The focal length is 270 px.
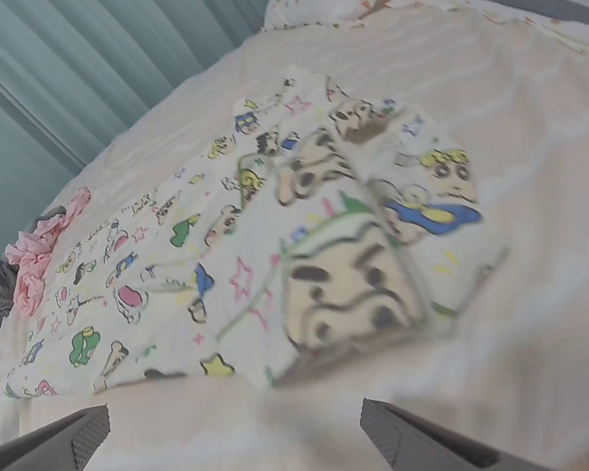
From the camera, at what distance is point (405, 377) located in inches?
4.46

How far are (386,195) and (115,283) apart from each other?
296 millimetres

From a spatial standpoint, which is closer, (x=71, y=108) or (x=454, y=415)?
(x=454, y=415)

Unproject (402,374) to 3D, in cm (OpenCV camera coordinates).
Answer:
(5.3, 6.2, 11.5)

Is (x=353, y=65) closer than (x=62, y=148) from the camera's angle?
Yes

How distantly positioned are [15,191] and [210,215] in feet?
6.861

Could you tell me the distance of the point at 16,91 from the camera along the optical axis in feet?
3.108

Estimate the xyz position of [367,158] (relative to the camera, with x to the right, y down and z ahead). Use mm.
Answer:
(59, -61, 216)

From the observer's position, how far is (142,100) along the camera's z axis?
1317 mm

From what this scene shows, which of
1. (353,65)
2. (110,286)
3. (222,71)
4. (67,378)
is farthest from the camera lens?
(222,71)

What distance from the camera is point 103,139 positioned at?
4.433 feet

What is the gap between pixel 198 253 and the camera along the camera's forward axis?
231 mm

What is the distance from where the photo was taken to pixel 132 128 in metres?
1.052

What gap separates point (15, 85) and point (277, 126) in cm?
184.2

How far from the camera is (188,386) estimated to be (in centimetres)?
15.2

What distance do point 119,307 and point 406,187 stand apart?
0.270 m

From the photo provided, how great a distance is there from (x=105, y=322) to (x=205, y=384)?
0.155m

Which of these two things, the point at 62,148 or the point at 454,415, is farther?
the point at 62,148

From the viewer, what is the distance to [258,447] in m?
0.110

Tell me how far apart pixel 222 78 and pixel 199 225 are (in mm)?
677

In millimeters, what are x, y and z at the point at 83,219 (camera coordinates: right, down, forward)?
(-517, -57, 539)

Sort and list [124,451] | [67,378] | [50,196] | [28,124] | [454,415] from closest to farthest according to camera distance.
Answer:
[454,415] < [124,451] < [67,378] < [28,124] < [50,196]

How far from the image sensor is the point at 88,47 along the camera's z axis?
1025 mm
